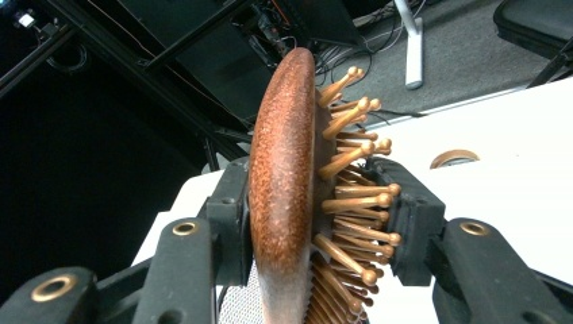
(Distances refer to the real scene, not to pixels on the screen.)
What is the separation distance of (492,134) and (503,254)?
0.975 feet

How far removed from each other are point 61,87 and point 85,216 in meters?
0.52

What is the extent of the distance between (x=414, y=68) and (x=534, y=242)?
4.174 feet

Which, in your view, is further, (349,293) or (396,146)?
(396,146)

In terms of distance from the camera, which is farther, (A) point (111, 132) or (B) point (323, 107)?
(A) point (111, 132)

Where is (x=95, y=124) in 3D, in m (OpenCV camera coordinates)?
(-0.806, -0.155, 1.233)

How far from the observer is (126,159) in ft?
4.38

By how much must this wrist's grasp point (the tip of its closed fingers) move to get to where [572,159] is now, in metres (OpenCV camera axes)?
(0.214, -0.008, 0.115)

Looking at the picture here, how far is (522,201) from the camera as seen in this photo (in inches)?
9.12

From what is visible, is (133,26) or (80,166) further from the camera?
(133,26)

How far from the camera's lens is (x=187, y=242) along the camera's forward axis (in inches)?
2.59

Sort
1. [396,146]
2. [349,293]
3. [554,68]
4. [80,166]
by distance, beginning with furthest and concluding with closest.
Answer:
[80,166], [554,68], [396,146], [349,293]

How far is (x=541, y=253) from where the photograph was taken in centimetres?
20.7

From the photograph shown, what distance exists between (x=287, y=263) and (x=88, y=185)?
1379mm

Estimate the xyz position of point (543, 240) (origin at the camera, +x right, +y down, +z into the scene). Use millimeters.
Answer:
(185, 57, 210)

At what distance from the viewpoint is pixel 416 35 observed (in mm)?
1437

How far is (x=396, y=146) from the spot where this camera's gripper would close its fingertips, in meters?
0.29

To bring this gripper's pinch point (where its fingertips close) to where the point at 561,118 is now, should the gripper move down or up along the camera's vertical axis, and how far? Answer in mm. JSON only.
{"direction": "up", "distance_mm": 47}

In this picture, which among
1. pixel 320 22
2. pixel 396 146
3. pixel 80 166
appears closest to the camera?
pixel 396 146

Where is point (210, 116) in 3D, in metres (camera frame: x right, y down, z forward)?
(-0.408, -0.240, 1.580)

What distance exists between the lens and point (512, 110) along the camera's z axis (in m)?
0.30

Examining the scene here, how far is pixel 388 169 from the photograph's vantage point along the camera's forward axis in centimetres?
9.8

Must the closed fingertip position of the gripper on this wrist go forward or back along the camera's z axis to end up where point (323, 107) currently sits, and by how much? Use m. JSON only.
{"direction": "back", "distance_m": 0.022}

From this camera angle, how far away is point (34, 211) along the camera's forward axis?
102.9 cm

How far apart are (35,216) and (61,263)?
19.7 cm

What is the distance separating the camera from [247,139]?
1598 mm

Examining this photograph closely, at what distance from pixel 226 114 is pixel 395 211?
1.57 metres
